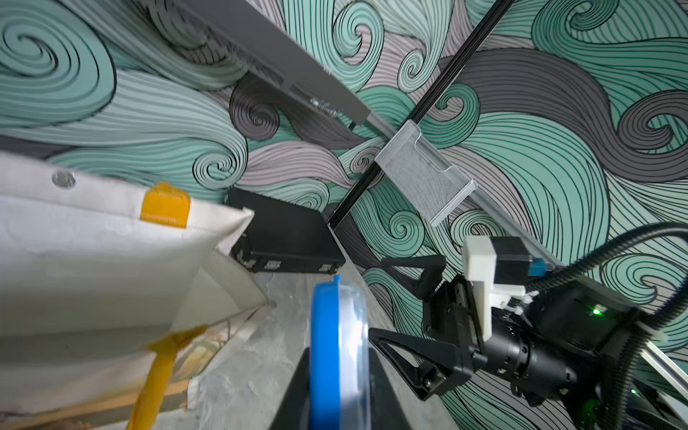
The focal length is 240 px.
measured distance pixel (377, 20) to the case at pixel (337, 353) (cm)	63.7
viewer distance to pixel (377, 20) (cm)	52.2
the case at pixel (337, 353) camera range (cm)	6.9
sensor-to-pixel (127, 113) distance (cm)	41.4
farther-by pixel (191, 49) vs pixel (175, 281) (cm)	11.7
shallower of pixel (171, 25) and pixel (372, 283)	pixel (171, 25)
